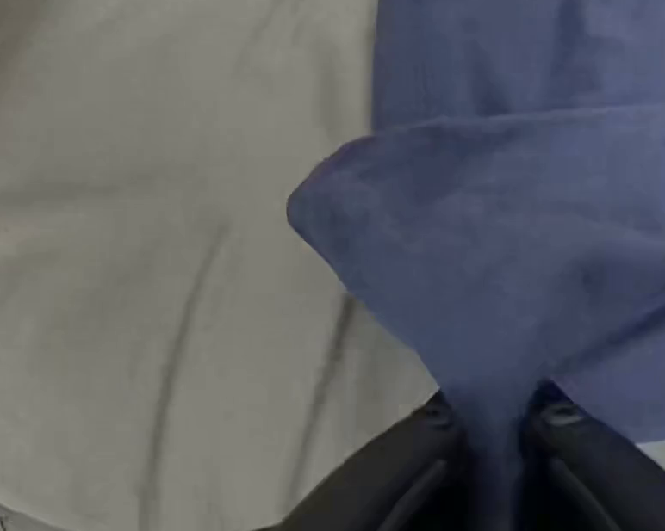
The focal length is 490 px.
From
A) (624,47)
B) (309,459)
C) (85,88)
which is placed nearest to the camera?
(309,459)

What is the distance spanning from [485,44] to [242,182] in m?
0.12

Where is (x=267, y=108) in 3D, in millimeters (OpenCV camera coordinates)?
(-28, -62, 194)

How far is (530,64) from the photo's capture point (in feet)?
0.62

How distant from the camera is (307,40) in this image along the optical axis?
0.665ft

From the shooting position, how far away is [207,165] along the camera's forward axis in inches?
7.49

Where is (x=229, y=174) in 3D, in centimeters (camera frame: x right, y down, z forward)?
(-4.0, -3.3, 18.7)

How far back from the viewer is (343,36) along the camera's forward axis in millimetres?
200

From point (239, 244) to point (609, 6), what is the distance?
201 millimetres

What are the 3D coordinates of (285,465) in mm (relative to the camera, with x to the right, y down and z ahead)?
(-18, 65, 157)

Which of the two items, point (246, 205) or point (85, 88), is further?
point (85, 88)

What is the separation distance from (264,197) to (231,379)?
6.5cm

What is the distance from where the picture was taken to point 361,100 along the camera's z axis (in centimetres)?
18.7

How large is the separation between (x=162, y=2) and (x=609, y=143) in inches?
9.37

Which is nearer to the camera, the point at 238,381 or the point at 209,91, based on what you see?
the point at 238,381

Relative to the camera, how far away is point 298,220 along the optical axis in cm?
17.5

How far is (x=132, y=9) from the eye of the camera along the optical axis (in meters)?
0.24

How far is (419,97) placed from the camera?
18.7cm

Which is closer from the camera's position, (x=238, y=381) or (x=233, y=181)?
(x=238, y=381)

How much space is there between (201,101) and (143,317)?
0.09 metres

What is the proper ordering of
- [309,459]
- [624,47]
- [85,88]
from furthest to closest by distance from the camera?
1. [85,88]
2. [624,47]
3. [309,459]

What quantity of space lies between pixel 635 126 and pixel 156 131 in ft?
0.67

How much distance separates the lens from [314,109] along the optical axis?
189mm
